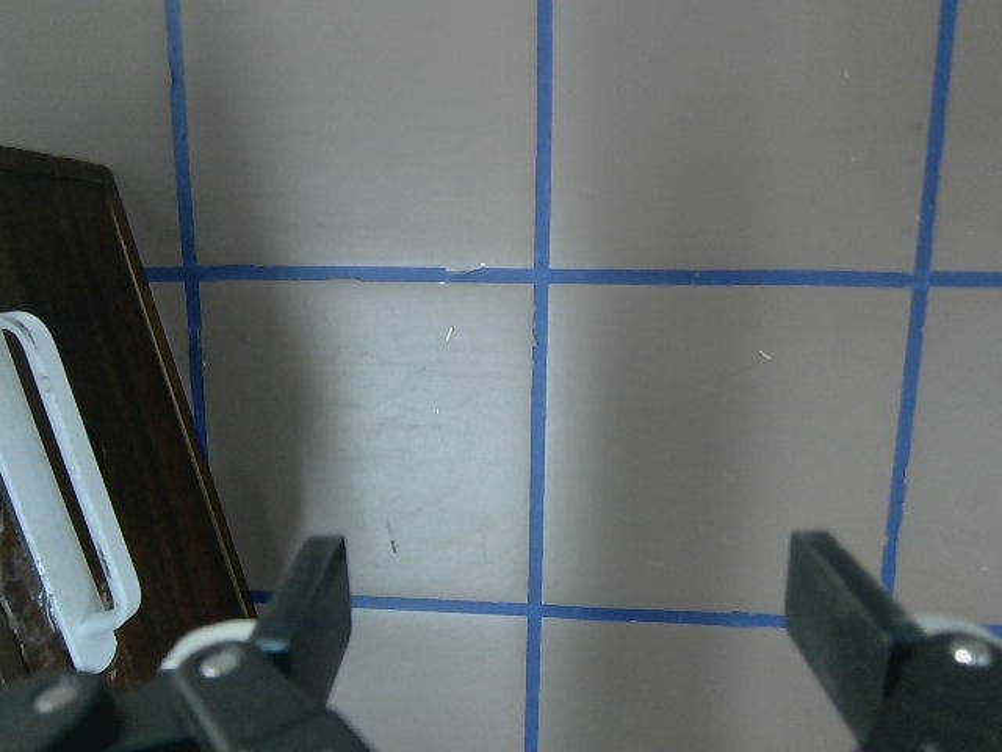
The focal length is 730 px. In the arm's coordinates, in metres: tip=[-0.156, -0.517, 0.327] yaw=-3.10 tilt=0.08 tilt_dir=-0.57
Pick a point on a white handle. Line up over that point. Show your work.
White handle: pixel (88, 625)
Spot straight below the gripper: (575, 351)
Gap right in the picture ≈ -0.229 m
Gap up in the picture ≈ -0.105 m
Picture right, in the arm's axes = (cos(yaw), sin(yaw)) = (cos(-3.10), sin(-3.10)) = (-0.999, -0.042)
Picture up, in the arm's axes = (-sin(yaw), cos(yaw)) = (0.042, -0.999)
Move = gap right × picture right + gap up × picture up = -0.229 × (-0.999, -0.042) + (-0.105) × (0.042, -0.999) = (0.224, 0.115) m
Goal = tip + move = (-0.156, -0.517) + (0.224, 0.115) = (0.068, -0.402) m
Distance to move = √(0.224² + 0.115²) = 0.252 m
Lined up before moving (within 0.02 m)? 0.252 ≥ 0.02, so no
